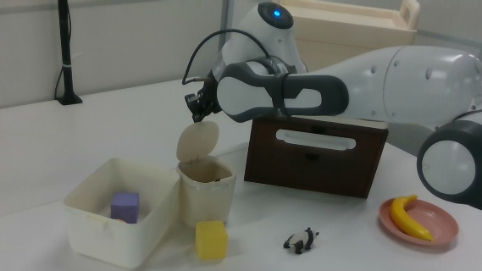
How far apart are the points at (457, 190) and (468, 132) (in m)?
0.070
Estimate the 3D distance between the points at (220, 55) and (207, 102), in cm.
13.5
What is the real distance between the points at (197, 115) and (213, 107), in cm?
5.1
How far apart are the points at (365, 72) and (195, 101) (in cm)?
44.7
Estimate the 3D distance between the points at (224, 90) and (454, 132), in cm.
38.9
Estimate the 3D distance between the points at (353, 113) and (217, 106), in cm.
42.3
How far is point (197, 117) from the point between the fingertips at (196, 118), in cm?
2.1
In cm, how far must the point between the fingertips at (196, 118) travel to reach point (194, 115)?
2.3
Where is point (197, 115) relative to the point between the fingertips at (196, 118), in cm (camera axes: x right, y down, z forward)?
0.5, -0.3, -3.0
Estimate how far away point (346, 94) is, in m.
0.750
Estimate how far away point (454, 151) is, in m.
0.610
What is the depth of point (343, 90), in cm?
74.8
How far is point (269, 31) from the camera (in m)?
0.887
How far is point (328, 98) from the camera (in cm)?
75.9
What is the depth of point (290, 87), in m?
0.794
